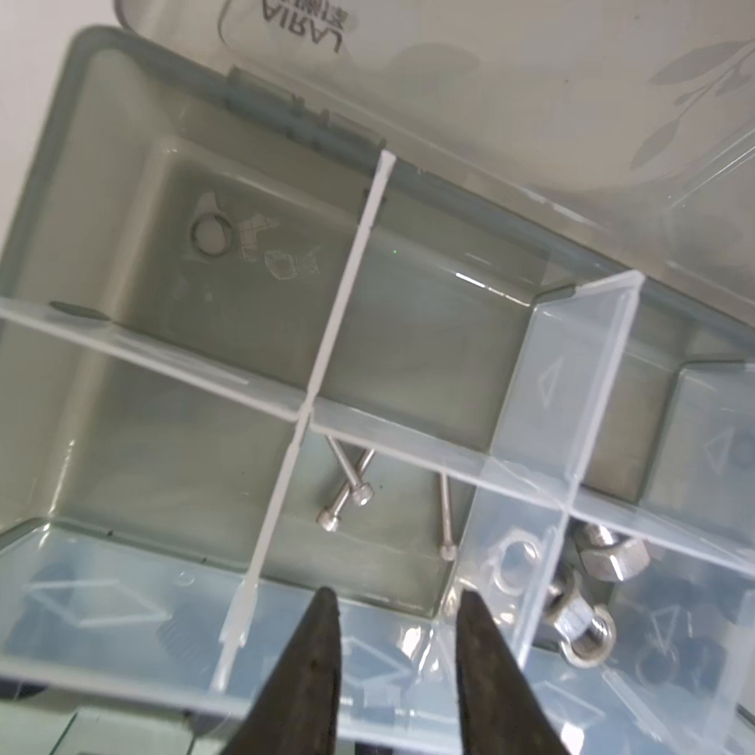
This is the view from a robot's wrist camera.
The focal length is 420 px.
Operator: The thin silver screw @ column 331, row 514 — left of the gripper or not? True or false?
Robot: true
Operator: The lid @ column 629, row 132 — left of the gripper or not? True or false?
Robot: false
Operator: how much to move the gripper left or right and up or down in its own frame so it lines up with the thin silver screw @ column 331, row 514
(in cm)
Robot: left 2.3 / down 2.2
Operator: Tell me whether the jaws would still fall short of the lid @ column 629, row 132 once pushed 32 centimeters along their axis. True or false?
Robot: false
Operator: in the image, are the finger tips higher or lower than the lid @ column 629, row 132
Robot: lower
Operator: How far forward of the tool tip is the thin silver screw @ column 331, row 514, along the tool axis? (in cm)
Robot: 5.4
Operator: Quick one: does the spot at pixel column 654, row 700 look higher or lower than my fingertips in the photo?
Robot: lower
